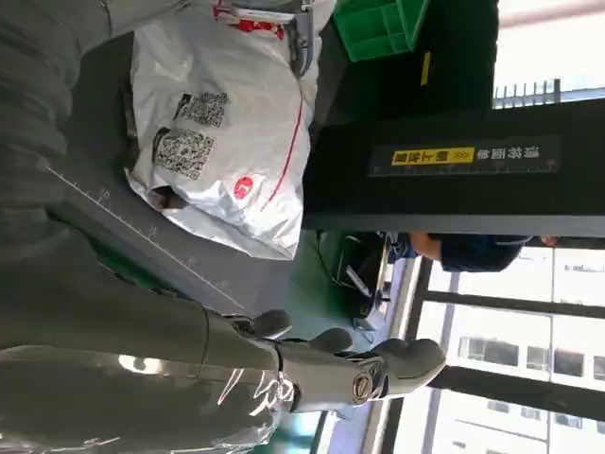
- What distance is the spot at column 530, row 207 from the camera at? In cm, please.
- That's 34.1 centimetres.
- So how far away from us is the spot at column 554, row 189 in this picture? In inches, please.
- Maybe 13.3 inches.
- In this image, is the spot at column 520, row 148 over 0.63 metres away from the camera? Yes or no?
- No
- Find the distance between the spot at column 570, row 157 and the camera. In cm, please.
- Somewhere near 34.6 centimetres.
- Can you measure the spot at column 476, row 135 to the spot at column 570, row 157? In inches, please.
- Straight line: 3.6 inches.
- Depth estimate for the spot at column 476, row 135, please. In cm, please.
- Depth: 40.8 centimetres.
